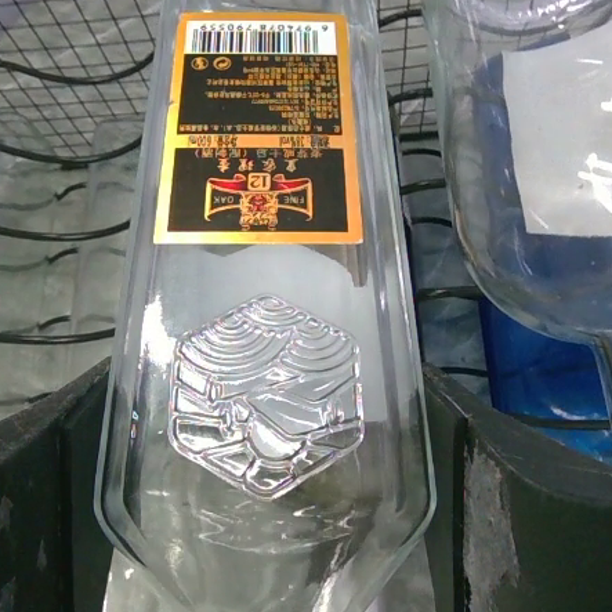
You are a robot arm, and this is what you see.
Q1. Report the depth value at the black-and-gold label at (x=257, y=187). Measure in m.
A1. Approximately 0.13 meters.

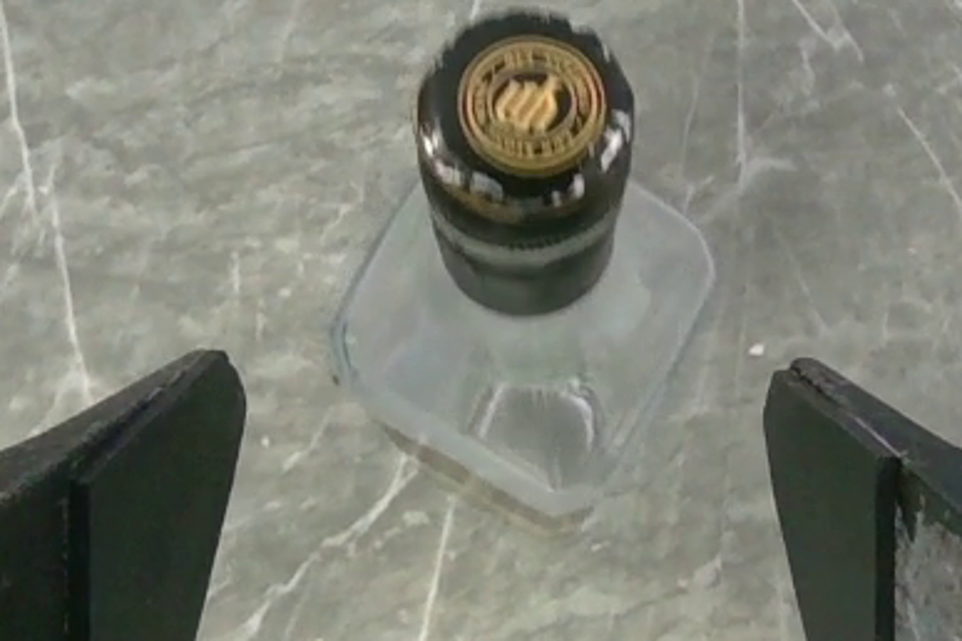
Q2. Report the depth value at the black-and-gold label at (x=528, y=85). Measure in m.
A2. Approximately 0.14 meters.

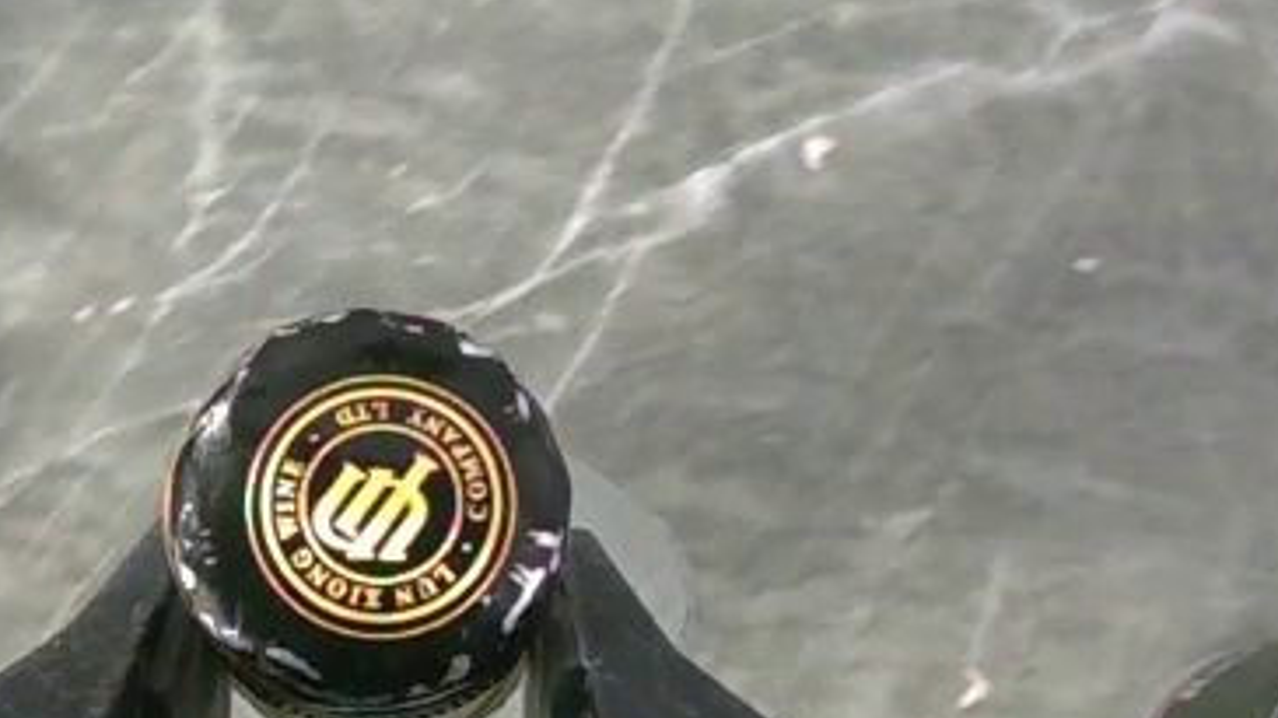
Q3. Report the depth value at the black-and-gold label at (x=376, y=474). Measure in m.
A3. Approximately 0.11 meters.

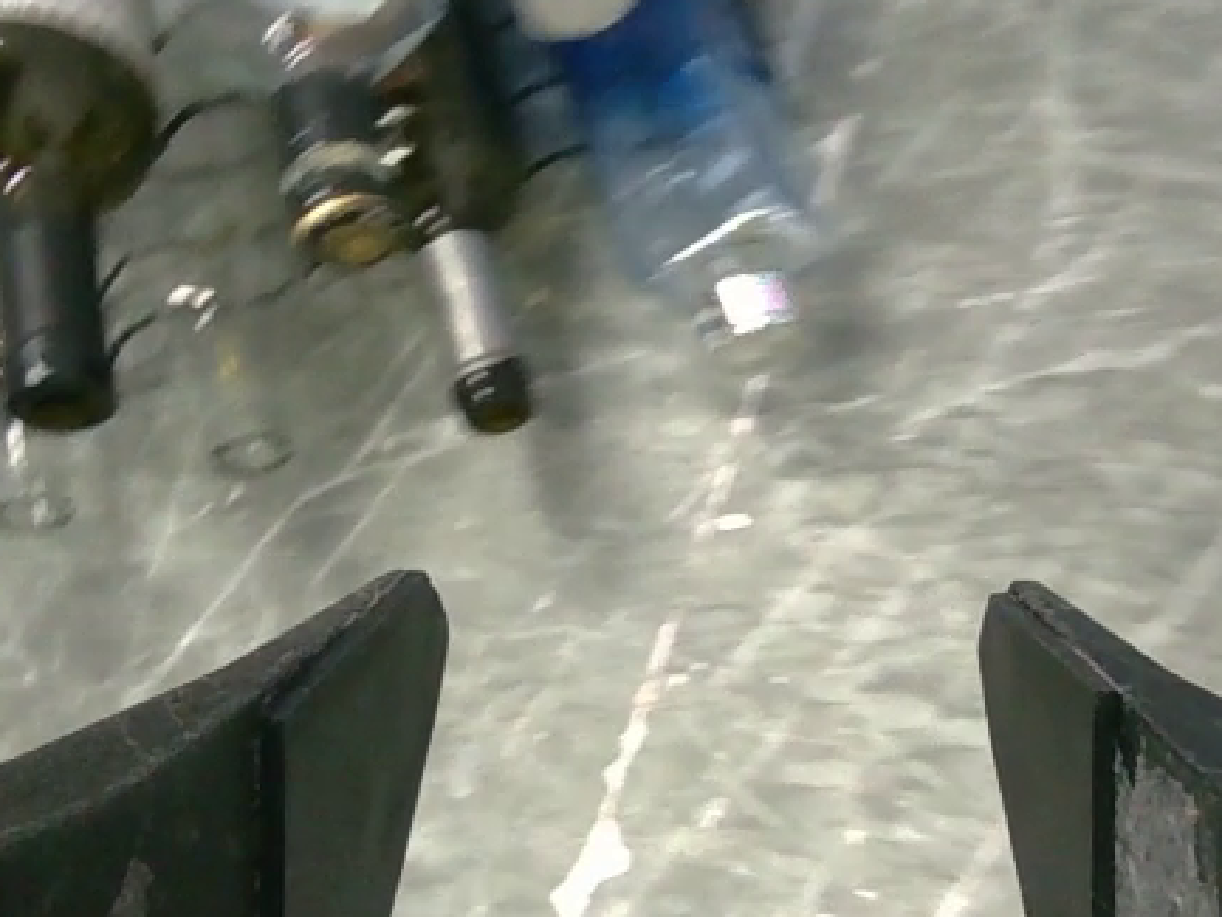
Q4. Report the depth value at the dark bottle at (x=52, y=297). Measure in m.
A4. Approximately 0.35 meters.

